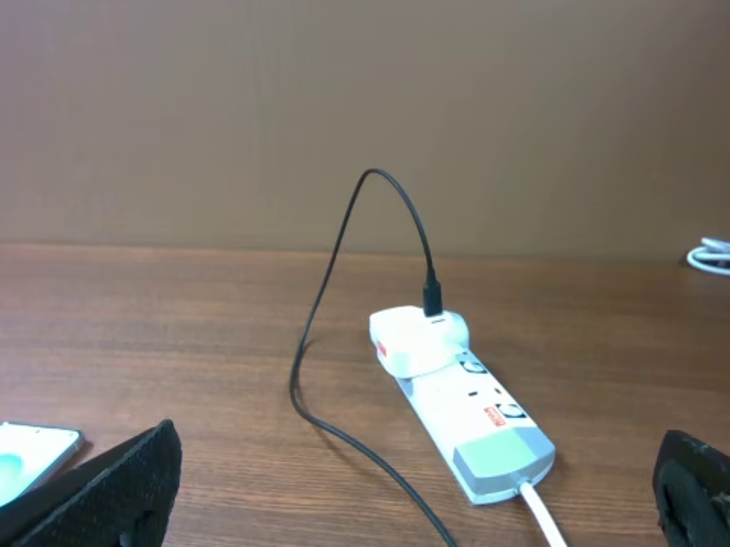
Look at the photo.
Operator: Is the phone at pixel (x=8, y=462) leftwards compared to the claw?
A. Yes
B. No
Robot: A.
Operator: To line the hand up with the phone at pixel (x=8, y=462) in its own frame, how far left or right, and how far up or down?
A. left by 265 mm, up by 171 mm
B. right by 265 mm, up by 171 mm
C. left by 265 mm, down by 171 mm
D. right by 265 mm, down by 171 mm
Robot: C.
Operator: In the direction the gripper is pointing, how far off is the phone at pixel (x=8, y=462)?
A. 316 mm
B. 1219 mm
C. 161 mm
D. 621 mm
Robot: C.
